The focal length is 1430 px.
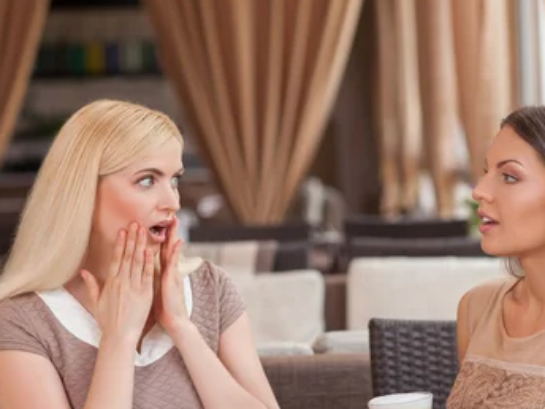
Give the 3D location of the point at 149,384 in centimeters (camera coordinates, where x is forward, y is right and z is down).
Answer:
(233, -20, 29)

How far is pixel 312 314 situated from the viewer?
4.72 meters

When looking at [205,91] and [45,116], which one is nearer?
[205,91]

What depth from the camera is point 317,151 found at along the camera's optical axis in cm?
1251

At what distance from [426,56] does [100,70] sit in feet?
19.5

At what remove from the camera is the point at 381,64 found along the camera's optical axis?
1115 cm

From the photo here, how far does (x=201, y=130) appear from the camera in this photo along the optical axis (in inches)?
335

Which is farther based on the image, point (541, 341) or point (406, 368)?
point (406, 368)

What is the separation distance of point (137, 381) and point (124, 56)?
1153 centimetres

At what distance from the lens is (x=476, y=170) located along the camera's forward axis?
6.05 meters

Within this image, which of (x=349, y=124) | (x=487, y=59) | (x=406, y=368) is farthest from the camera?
(x=349, y=124)

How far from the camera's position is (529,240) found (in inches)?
83.8

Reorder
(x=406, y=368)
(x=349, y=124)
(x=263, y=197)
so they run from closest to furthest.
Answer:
(x=406, y=368) < (x=263, y=197) < (x=349, y=124)

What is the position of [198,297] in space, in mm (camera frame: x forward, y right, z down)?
(2448, -126, 158)

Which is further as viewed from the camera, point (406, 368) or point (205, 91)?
point (205, 91)

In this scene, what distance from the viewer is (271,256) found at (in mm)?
5592

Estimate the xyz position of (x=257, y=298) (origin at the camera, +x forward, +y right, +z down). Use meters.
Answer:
(4.74, -0.05, 0.31)

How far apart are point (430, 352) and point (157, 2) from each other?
6022mm

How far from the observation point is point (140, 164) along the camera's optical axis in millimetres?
2315

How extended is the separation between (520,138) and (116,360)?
70cm

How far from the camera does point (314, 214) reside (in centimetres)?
1135

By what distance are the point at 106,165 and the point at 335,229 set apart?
8.97 m

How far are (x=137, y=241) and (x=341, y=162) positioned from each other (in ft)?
32.1
